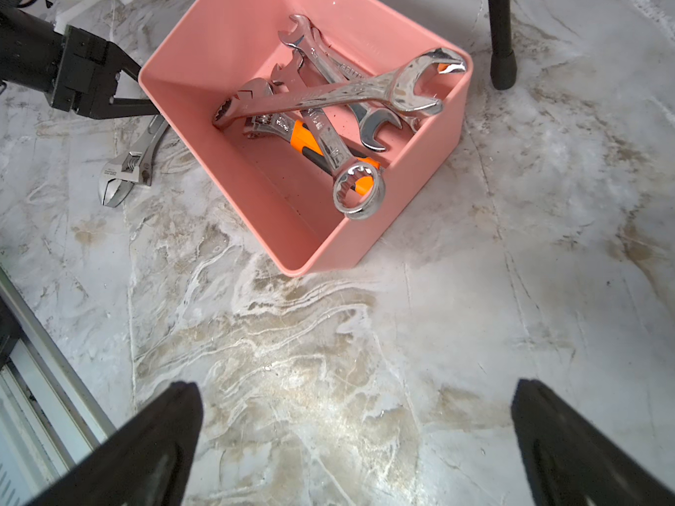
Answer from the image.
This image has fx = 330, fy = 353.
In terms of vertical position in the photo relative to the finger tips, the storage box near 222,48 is further up.
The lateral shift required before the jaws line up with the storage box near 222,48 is 128 millimeters left.
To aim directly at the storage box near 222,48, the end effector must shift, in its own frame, up.
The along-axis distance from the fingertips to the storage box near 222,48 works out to 269 millimeters.
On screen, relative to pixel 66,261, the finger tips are lower.
